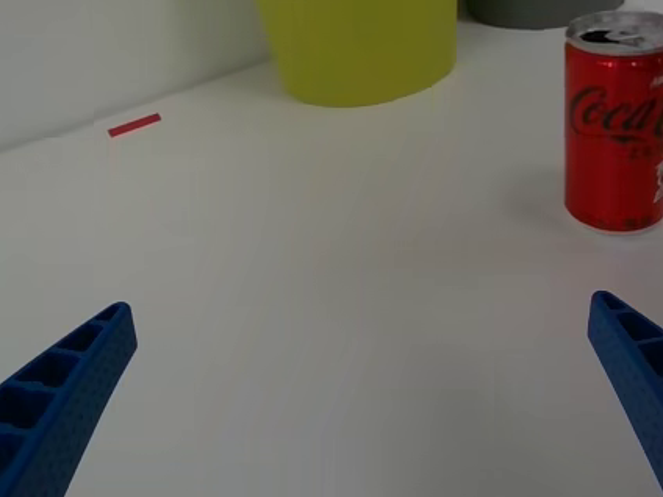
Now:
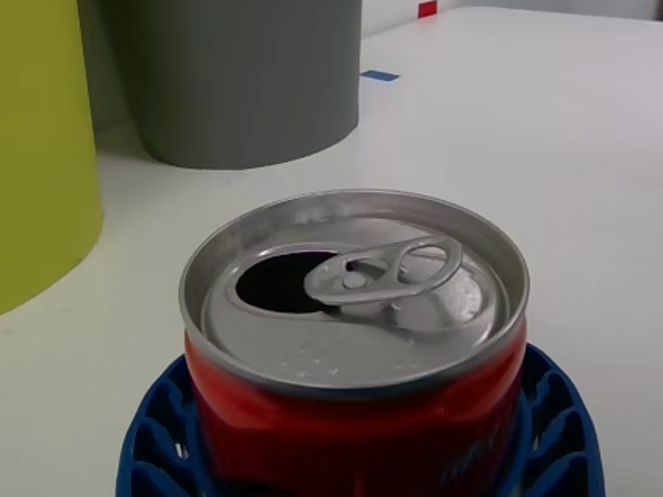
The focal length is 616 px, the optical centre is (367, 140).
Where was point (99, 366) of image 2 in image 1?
[473, 114]
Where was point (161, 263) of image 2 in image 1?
[496, 75]
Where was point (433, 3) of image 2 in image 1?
out of view
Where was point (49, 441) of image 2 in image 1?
[458, 137]
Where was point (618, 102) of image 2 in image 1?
out of view
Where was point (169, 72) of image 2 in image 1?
out of view
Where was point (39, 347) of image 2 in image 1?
[440, 105]
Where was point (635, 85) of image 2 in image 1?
out of view
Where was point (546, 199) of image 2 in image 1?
out of view
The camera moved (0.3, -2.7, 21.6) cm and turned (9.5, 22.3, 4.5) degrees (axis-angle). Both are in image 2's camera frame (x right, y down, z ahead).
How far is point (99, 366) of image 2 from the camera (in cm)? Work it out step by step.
Match in image 1: (473, 114)
Lens distortion: small
Corrected for the turn = (473, 114) rotated by (-9.5, -22.3, -4.5) degrees = (231, 219)
Disparity in y = 219 - 366 = -147 px
Pixels from centre = 219 - 140 = 79 px
Depth = (focal length * move down - pixels from centre * move ahead) / disparity = (616 * (-2.7) - 79 * 21.6) / (-147) = (-1663.2 - 1706.4) / (-147) = -3369.6 / (-147) = 22.9 cm
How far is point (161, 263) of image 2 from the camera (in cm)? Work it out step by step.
Match in image 1: (496, 75)
Lens distortion: small
Corrected for the turn = (496, 75) rotated by (-9.5, -22.3, -4.5) degrees = (251, 178)
Disparity in x = 251 - 161 = 90 px
Pixels from centre = 251 - 367 = -116 px
Depth = (focal length * move right - pixels from centre * move ahead) / disparity = (616 * 0.3 - (-116) * 21.6) / 90 = (184.8 - (-2505.6)) / 90 = 2690.4 / 90 = 29.9 cm
